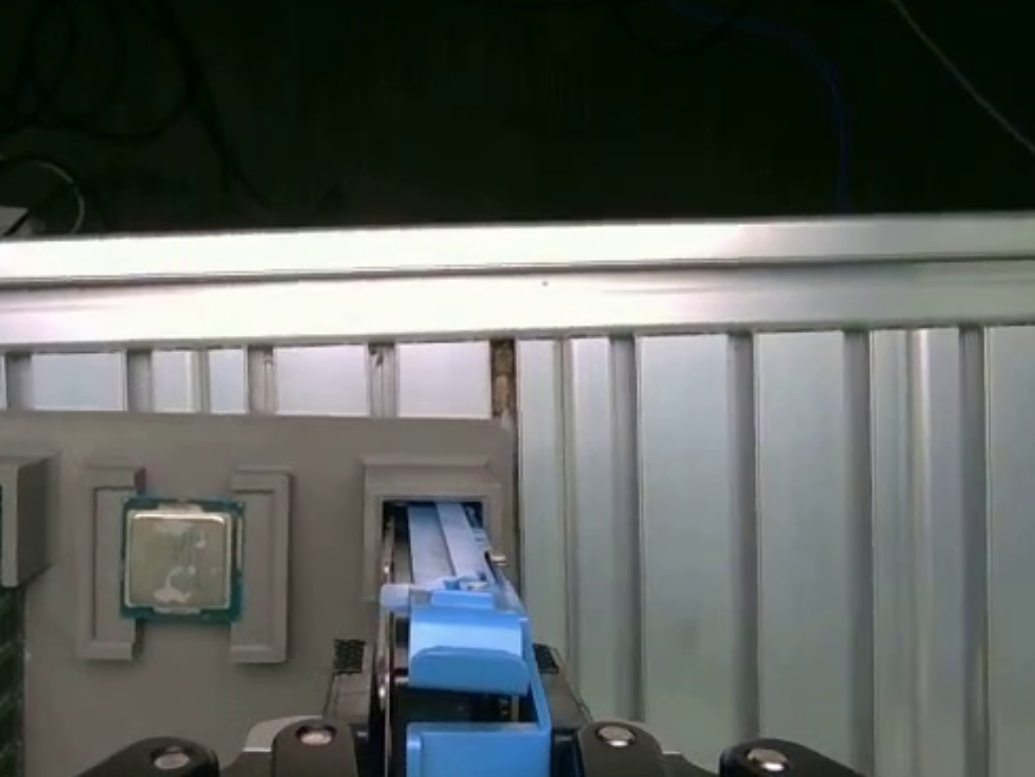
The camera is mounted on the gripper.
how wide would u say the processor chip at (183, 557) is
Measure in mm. ~37 millimeters.
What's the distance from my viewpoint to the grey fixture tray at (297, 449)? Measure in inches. ~10.6 inches.
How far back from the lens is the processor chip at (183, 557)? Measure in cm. ~25.6 centimeters.
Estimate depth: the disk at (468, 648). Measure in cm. ~12.9 centimeters.
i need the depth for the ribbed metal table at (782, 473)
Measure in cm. ~28.3 centimeters.
